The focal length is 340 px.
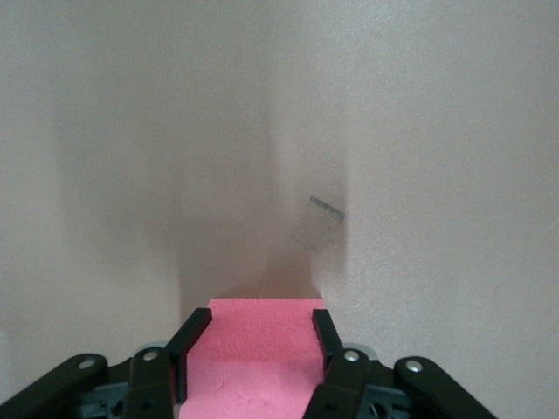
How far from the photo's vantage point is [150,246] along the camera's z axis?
0.177 m

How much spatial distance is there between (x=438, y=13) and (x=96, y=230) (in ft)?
0.655

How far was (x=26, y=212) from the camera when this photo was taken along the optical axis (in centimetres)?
17.7

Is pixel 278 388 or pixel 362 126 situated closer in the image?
pixel 278 388

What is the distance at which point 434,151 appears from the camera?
0.542 feet

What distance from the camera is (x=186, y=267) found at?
7.00 inches

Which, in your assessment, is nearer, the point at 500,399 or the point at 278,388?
the point at 278,388

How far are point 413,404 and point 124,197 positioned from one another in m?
0.156

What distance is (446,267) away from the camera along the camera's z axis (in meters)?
0.173

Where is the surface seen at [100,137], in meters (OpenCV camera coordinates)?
(-0.092, -0.038, 0.170)

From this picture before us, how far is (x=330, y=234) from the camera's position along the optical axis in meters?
0.173

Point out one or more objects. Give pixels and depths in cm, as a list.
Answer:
- red foam cube [251, 356]: 12.4 cm

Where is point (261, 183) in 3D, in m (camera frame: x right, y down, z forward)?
(-0.010, -0.015, 0.170)

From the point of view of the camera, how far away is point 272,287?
0.582 ft

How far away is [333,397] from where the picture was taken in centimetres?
8.7

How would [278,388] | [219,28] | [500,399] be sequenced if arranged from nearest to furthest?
[278,388], [219,28], [500,399]

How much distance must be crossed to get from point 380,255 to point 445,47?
4.12 inches

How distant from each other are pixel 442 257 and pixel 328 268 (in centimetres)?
5.8
